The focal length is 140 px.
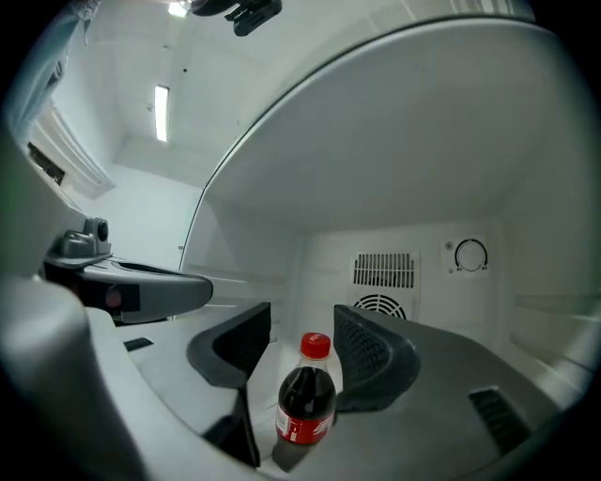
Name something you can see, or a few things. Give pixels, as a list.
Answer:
- soda bottle [307,403]

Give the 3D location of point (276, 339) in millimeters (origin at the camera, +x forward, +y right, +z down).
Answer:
(237, -48, 198)

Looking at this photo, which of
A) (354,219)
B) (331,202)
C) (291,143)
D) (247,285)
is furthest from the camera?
(247,285)

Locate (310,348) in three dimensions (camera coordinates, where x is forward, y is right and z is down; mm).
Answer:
(108, 8, 99)

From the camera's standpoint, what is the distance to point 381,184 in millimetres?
110

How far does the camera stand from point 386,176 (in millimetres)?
99

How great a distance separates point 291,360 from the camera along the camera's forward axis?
0.232m

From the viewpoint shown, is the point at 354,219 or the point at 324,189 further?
the point at 354,219

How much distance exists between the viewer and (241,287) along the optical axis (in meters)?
0.204

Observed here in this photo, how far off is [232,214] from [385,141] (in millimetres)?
202

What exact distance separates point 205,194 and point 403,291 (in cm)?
29.6

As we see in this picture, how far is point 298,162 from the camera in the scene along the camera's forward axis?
0.105 m

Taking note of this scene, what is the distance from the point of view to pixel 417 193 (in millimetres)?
107

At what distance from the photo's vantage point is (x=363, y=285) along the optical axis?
0.192 meters

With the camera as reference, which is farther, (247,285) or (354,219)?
(247,285)

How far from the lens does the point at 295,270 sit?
0.274 meters

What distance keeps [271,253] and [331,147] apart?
0.637ft

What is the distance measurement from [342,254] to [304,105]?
20.5cm
